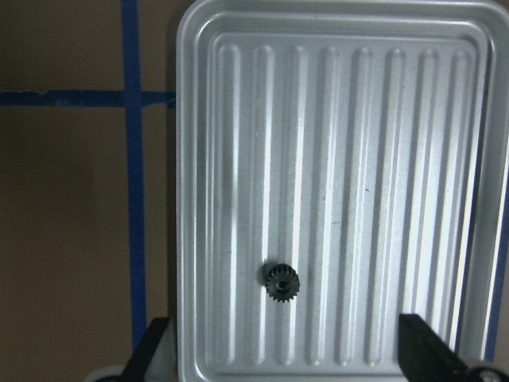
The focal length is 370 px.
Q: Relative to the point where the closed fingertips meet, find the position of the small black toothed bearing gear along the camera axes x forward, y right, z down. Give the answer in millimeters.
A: 77, 5, 1
